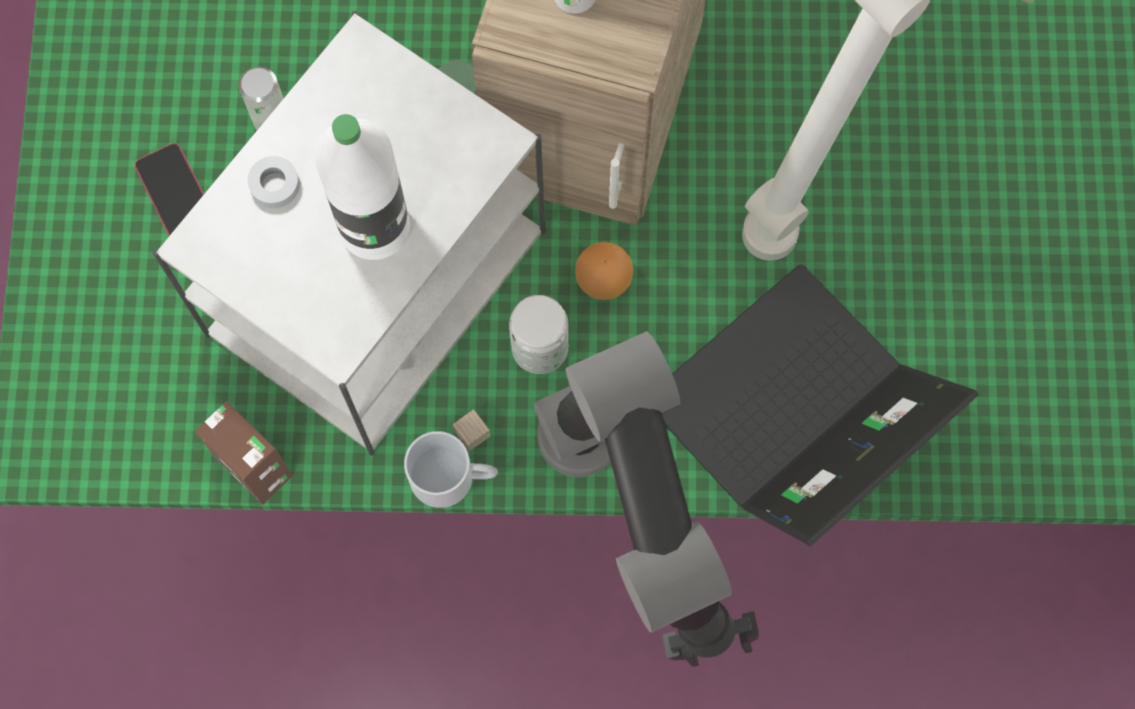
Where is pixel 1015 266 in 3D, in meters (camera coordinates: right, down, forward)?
(0.636, -0.125, 2.714)

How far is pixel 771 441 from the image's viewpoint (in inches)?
103.55

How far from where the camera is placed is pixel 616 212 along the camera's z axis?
2.702 m

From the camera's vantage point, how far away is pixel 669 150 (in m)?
2.766

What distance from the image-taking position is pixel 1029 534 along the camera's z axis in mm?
3485

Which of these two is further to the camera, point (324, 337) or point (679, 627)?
point (324, 337)

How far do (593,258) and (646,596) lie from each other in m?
0.777

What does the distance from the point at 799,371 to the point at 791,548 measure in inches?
34.98

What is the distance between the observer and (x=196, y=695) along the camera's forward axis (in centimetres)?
341.0

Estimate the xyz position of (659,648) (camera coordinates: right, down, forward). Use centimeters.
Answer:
(16.5, 52.7, 343.0)

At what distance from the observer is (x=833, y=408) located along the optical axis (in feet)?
8.675

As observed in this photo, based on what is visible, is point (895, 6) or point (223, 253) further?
point (223, 253)

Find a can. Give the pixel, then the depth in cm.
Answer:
[260, 94], 264.8 cm

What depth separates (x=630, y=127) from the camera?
240.2cm

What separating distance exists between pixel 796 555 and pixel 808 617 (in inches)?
4.50

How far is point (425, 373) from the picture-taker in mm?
2659

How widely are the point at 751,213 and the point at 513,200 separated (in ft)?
1.092
